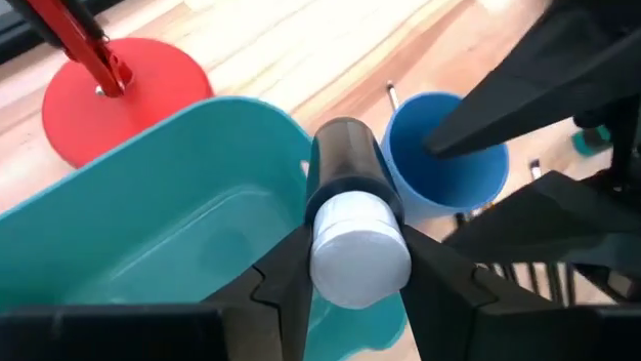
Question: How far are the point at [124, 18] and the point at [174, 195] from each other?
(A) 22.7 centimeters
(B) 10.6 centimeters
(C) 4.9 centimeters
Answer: (A)

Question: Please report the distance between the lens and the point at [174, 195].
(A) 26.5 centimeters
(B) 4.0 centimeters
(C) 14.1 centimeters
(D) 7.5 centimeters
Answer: (A)

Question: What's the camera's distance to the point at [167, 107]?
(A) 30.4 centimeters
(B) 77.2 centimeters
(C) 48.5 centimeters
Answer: (A)

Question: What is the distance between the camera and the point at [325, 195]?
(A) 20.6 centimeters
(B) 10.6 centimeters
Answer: (B)

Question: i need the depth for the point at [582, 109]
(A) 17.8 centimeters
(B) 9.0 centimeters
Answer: (B)

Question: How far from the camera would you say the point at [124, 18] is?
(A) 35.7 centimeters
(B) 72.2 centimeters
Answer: (A)

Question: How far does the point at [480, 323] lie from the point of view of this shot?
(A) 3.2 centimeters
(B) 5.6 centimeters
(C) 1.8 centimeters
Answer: (B)

